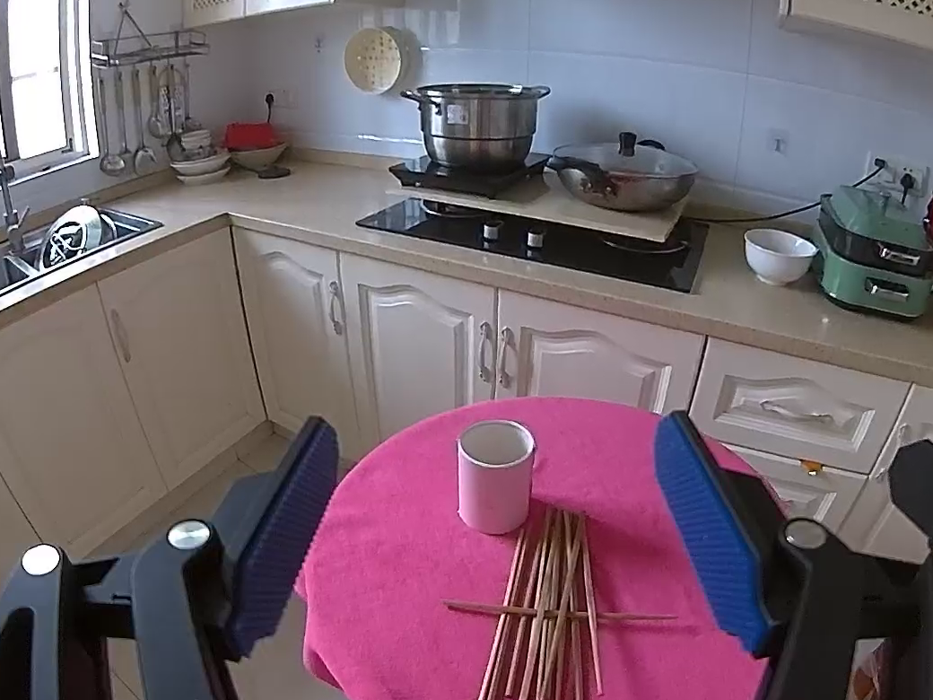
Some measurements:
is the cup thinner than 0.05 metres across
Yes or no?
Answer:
no
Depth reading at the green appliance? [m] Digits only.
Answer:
0.812
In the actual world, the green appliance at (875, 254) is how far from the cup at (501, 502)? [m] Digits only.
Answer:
0.773
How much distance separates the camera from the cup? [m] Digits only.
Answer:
0.551
